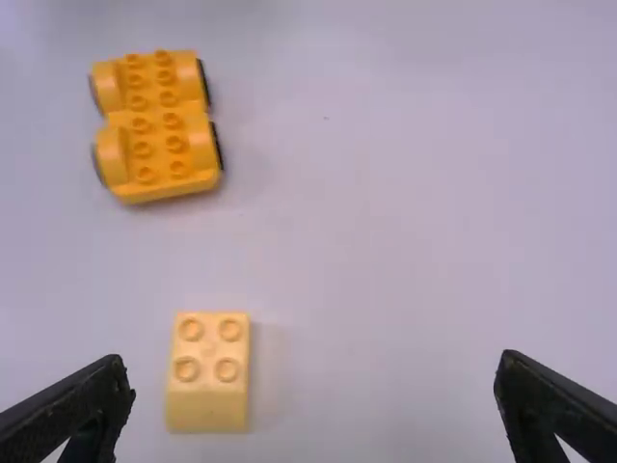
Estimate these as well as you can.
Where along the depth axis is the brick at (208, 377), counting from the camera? ~0.148 m
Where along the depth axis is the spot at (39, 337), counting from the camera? ~0.171 m
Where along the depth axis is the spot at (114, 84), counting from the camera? ~0.198 m
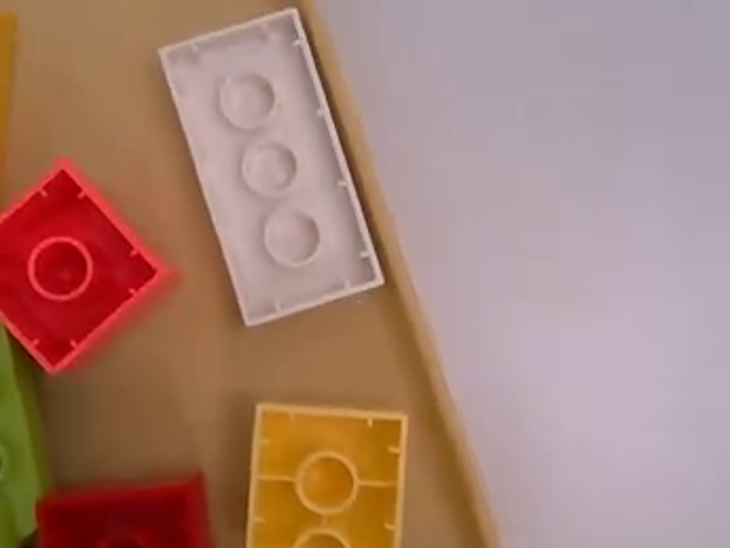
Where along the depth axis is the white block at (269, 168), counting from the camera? ~0.187 m
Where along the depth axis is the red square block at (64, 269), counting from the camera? ~0.173 m
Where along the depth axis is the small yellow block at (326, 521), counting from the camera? ~0.171 m
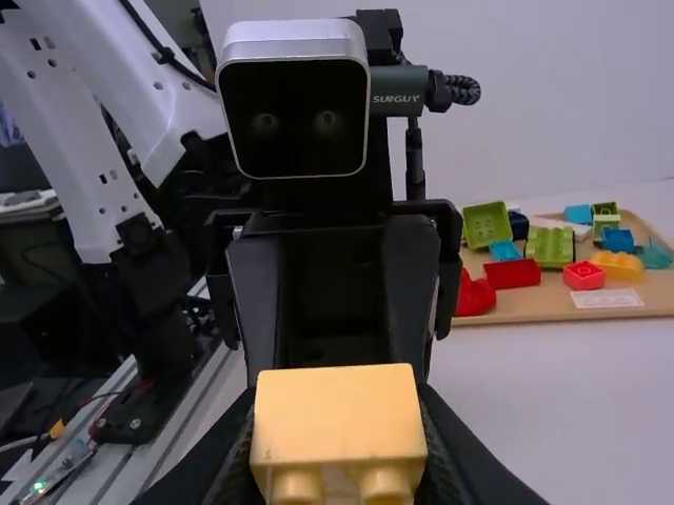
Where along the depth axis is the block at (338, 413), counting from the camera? ~0.078 m
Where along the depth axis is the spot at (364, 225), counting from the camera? ~0.149 m
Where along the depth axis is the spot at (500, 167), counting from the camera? ~0.769 m
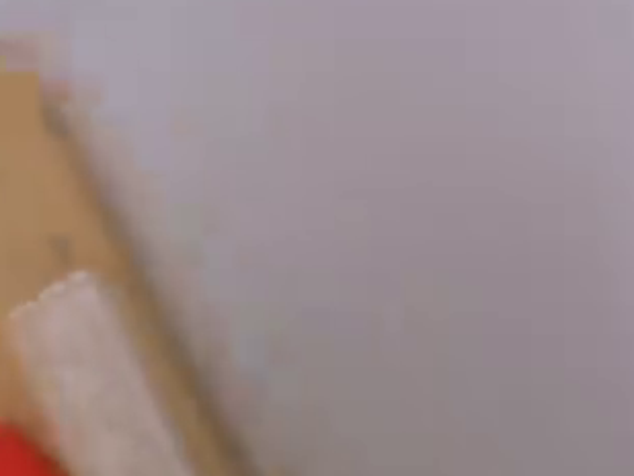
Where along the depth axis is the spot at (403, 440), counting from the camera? ~0.191 m
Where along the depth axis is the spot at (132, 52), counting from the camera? ~0.220 m
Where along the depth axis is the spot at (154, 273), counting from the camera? ~0.217 m
